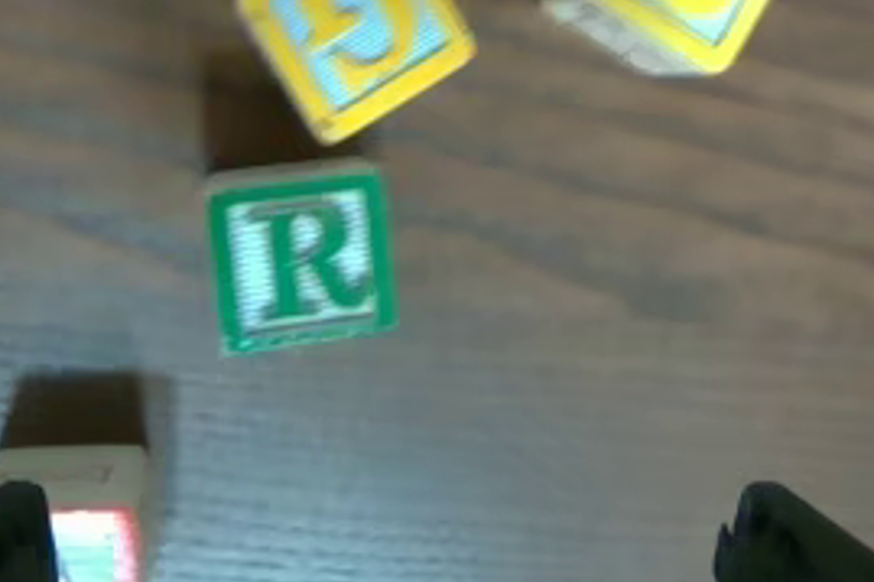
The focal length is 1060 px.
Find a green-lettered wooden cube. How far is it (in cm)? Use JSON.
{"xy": [297, 219], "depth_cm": 17.6}
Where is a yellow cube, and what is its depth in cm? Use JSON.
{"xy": [349, 8], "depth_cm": 17.4}
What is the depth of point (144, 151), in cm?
20.1
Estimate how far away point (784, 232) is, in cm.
22.1
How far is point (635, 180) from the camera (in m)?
0.216
